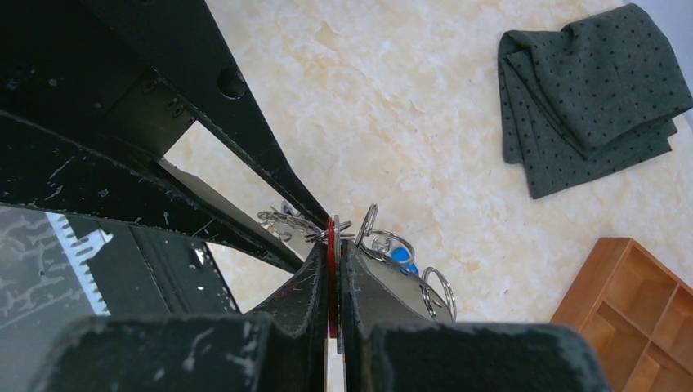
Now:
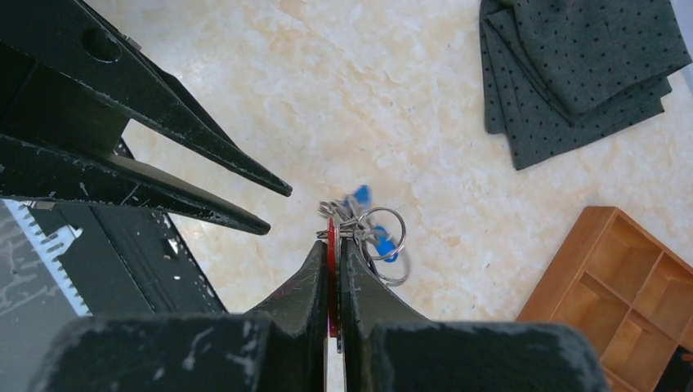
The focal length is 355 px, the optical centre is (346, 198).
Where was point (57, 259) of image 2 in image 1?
[85, 262]
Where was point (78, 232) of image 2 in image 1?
[109, 237]
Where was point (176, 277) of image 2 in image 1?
[200, 287]
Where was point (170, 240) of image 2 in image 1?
[197, 250]
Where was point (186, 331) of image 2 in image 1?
on the gripper
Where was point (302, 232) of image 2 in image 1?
hidden
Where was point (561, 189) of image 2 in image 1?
[575, 219]
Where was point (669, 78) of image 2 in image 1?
[674, 120]
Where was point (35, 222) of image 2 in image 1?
[68, 225]
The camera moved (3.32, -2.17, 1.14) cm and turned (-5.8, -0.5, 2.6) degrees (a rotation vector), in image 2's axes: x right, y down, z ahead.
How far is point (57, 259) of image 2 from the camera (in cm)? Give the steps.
In image 1: (85, 262)
Lens distortion: small
Without the rotation = (85, 262) rotated by (5.8, 0.5, -2.6) degrees = (96, 237)
Parallax in x = 96 - 57 = 39 px
Pixels from centre = 96 - 346 = -250 px
Depth = (focal length · move right - pixels from centre · move ahead) / parallax = (355 · 3.32 - (-250) · 1.14) / 39 = (1178.6 - (-285)) / 39 = 1463.6 / 39 = 37.5 cm
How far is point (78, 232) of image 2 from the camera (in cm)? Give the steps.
In image 1: (109, 237)
Lens distortion: small
Without the rotation = (109, 237) rotated by (5.8, 0.5, -2.6) degrees = (116, 211)
Parallax in x = 116 - 78 = 38 px
Pixels from centre = 116 - 346 = -230 px
Depth = (focal length · move right - pixels from centre · move ahead) / parallax = (355 · 3.32 - (-230) · 1.14) / 38 = (1178.6 - (-262.2)) / 38 = 1440.8 / 38 = 37.9 cm
